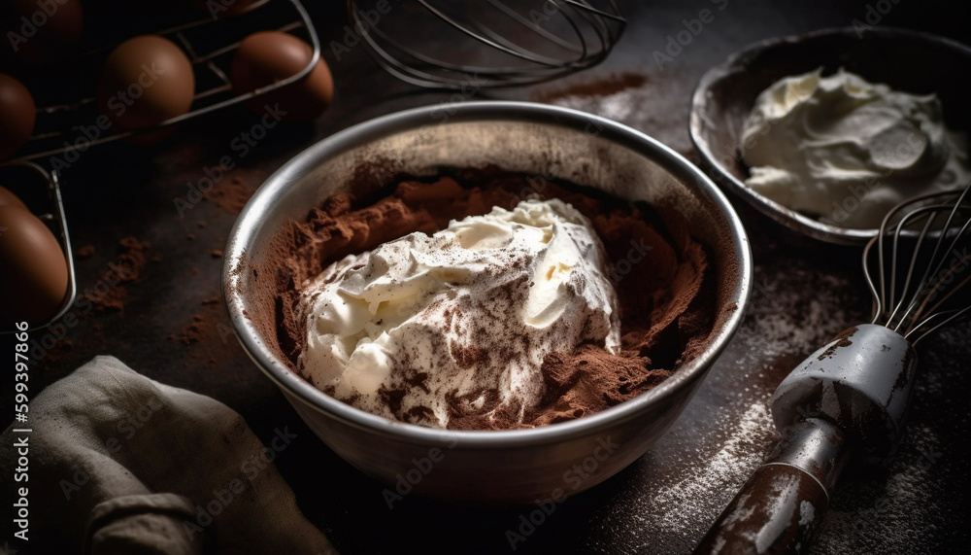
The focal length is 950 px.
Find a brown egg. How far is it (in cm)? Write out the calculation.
Pixel: (280, 66)
Opposite edges: (239, 49), (329, 104)
Apparent span = sqrt((329 - 239)^2 + (104 - 49)^2) = 105 px
Actual span: about 6.3 cm
Distance from the camera = focal length * actual span / apparent span = 950 * 6.3 / 105 = 57.0 cm
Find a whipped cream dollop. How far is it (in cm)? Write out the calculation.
Pixel: (458, 313)
Opposite edges: (298, 363), (604, 272)
Apparent span = sqrt((604 - 298)^2 + (363 - 272)^2) = 319 px
Actual span: about 12.8 cm
Distance from the camera = focal length * actual span / apparent span = 950 * 12.8 / 319 = 38.1 cm
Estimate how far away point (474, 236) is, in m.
0.415
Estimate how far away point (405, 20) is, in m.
0.685
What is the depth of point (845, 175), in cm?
50.9
